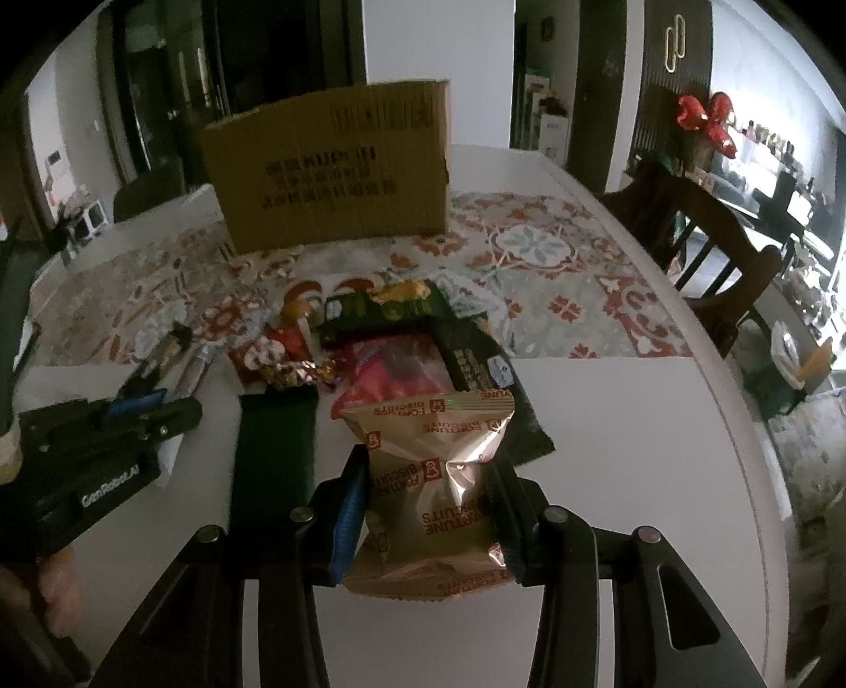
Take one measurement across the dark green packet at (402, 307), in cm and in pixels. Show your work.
Physical size ~ 8.4 cm
Endpoints: (323, 322), (446, 300)
Size in the image = sqrt((446 - 323)**2 + (322 - 300)**2) = 125 px
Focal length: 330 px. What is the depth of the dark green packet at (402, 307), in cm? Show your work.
Depth = focal length * physical size / size in the image = 330 * 8.4 / 125 = 22.2 cm
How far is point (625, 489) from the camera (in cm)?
13.9
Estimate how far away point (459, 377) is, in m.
0.17
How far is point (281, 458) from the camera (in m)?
0.15
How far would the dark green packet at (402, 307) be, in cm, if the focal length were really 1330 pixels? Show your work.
Depth = focal length * physical size / size in the image = 1330 * 8.4 / 125 = 89.4 cm
